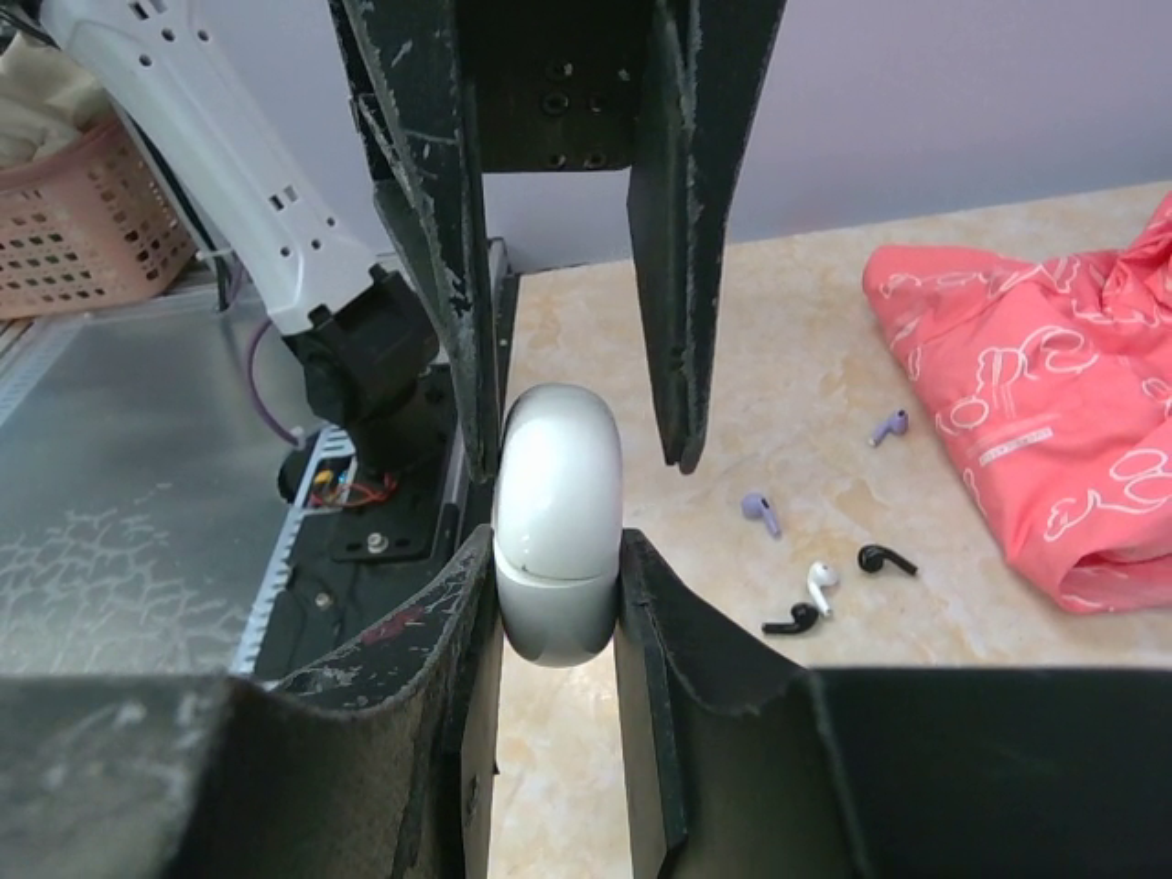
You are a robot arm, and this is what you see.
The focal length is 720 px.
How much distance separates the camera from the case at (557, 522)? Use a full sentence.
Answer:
The camera is separated from the case at (557, 522) by 11.1 cm.
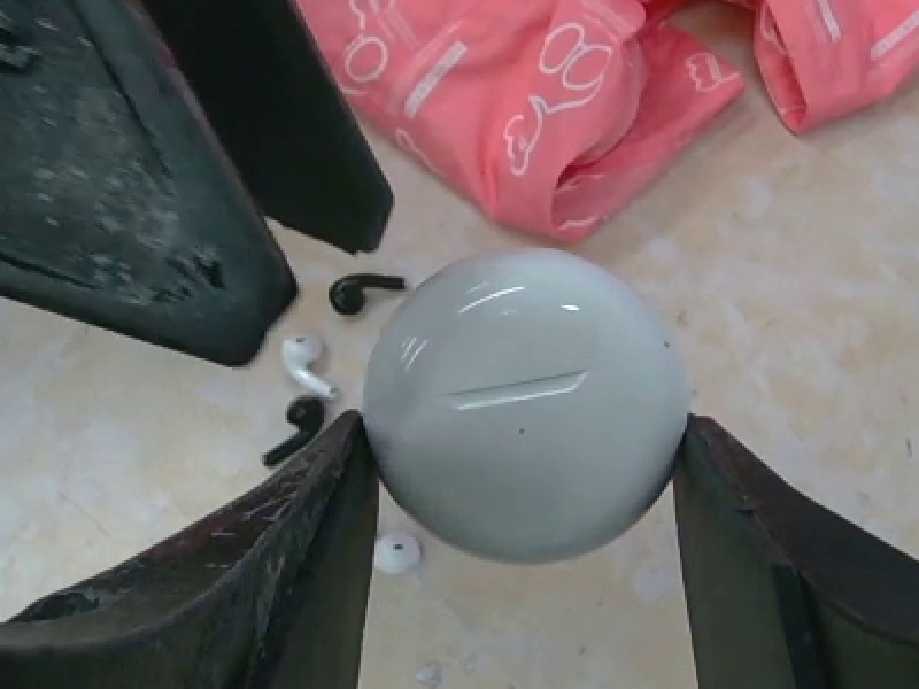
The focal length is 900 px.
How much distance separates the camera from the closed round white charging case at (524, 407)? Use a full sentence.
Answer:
The camera is separated from the closed round white charging case at (524, 407) by 12.8 cm.
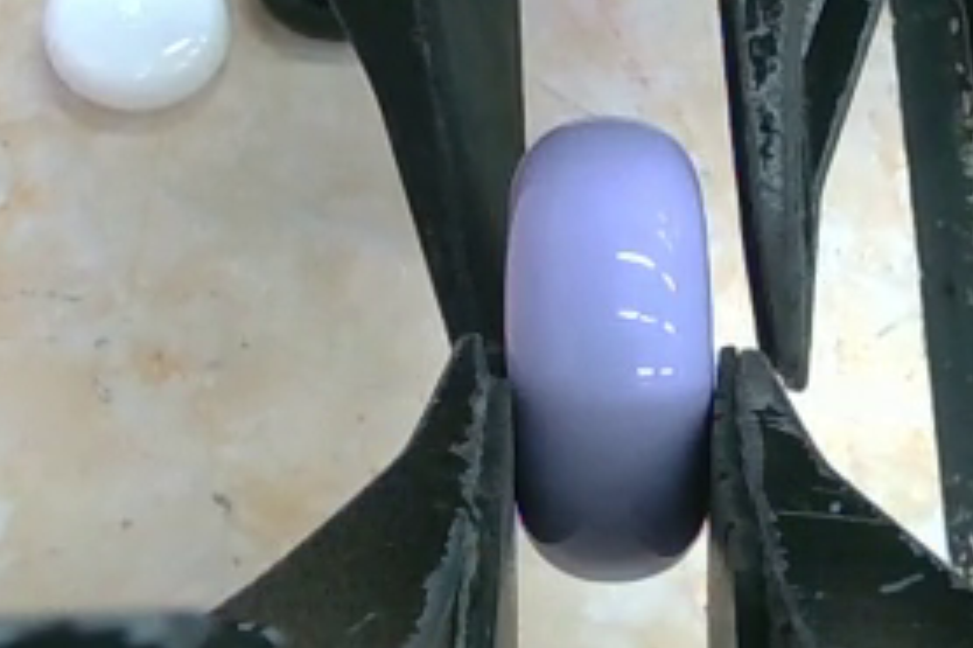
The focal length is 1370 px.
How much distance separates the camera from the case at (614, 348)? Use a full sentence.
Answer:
The camera is separated from the case at (614, 348) by 12.5 cm.
